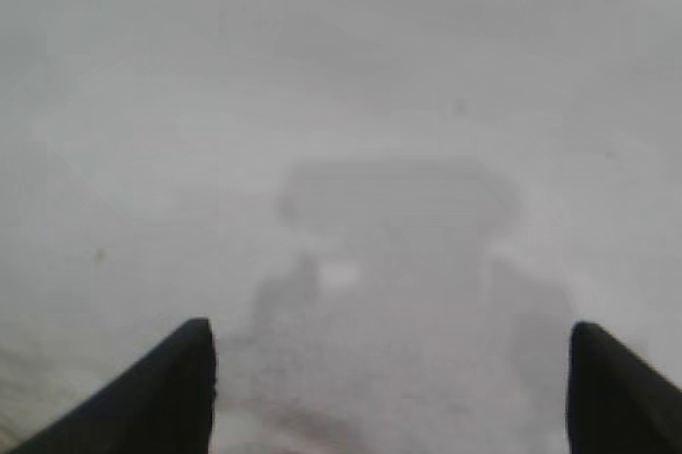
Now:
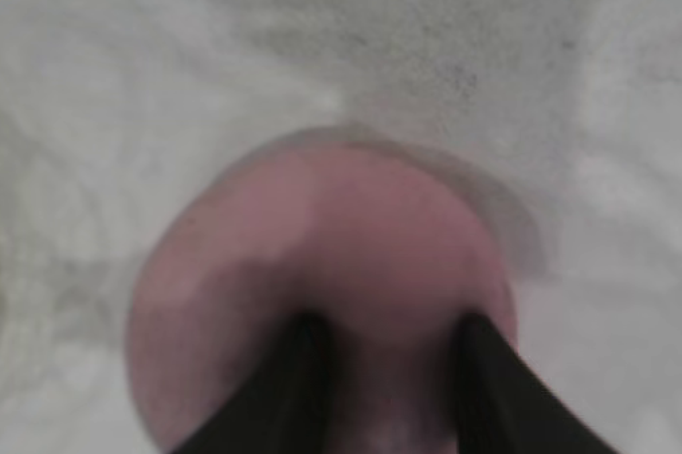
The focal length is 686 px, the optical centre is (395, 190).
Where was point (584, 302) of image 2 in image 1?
out of view
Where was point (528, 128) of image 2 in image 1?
[395, 432]
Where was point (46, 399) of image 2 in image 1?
out of view
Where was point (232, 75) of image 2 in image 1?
[228, 416]
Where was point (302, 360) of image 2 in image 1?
on the gripper
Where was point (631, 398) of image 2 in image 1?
out of view
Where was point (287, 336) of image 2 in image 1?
on the gripper
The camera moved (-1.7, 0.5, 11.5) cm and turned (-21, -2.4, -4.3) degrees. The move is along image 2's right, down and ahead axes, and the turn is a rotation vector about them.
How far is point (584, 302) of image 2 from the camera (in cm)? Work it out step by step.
Match in image 1: out of view, so can't triangulate
Depth by eye ≈ 13.5 cm
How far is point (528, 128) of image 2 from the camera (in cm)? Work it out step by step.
Match in image 1: (395, 432)
Lens distortion: small
With the camera's turn undone = (395, 432) rotated by (21, 2.4, 4.3) degrees = (415, 172)
Shift in x = 415 − 528 = -113 px
Pixels from centre = 415 − 395 = 20 px
Depth = (focal length × move right − pixels from centre × move ahead) / shift = (686 × (-1.7) − 20 × 11.5) / (-113) = (-1166.2 − 230) / (-113) = -1396.2 / (-113) = 12.4 cm
